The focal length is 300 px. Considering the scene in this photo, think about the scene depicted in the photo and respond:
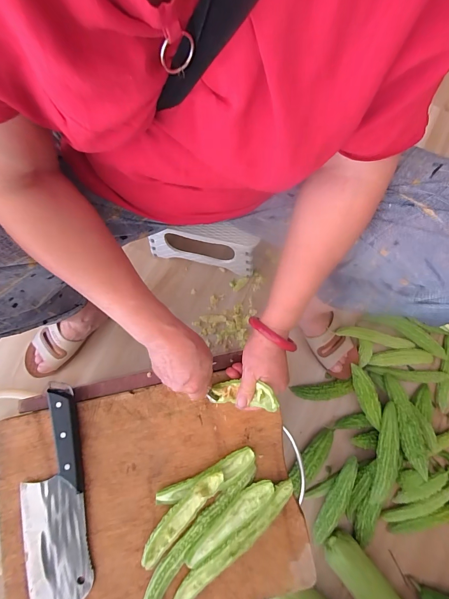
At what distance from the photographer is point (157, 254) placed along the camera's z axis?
702 millimetres

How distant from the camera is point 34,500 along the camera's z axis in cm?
40.3

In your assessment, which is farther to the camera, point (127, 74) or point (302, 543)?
point (302, 543)

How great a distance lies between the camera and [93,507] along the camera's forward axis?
0.41m

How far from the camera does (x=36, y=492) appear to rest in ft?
1.32

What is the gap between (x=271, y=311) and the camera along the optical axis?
37.3 cm

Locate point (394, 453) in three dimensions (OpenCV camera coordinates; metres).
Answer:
(0.330, 0.298, 0.567)

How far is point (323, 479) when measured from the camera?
0.63m

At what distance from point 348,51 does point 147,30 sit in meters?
0.12

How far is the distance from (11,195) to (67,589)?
1.550ft

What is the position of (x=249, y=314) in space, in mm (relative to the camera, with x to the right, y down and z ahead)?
(59, 34, 682)

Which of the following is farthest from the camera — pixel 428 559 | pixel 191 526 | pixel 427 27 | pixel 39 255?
pixel 428 559

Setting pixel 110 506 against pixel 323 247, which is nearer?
pixel 323 247

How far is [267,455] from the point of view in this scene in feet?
1.38

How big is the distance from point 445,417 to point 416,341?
0.18 meters

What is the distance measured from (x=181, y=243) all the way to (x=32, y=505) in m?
0.50

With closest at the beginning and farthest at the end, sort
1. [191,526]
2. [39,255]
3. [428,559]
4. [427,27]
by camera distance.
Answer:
[427,27], [39,255], [191,526], [428,559]

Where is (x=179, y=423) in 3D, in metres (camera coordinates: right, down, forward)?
(-0.062, 0.175, 0.426)

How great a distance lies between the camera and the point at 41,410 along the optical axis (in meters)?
0.43

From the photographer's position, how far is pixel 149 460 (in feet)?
1.39

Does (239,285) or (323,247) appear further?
(239,285)

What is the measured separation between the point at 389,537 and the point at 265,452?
1.478 ft

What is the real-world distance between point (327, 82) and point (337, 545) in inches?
29.33
